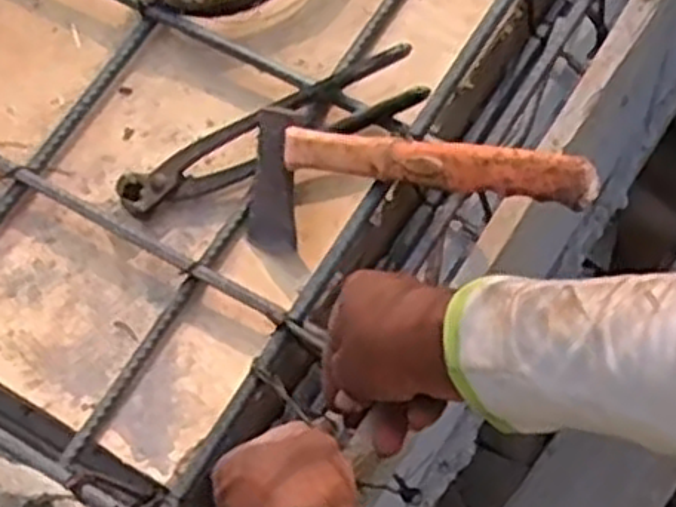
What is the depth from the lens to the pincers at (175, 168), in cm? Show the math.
Edges: (116, 188), (412, 49)
Actual span across the view ≈ 22.9 cm
Apparent span = √((412 − 116)² + (188 − 49)²) = 327 px
Focal length ≈ 950 px
Distance = focal length × actual span / apparent span = 950 × 22.9 / 327 = 66.5 cm
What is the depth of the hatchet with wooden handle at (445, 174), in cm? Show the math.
Edges: (257, 146), (595, 199)
Actual span across the view ≈ 20.8 cm
Apparent span = √((595 − 257)² + (199 − 146)²) = 342 px
Distance = focal length × actual span / apparent span = 950 × 20.8 / 342 = 57.8 cm
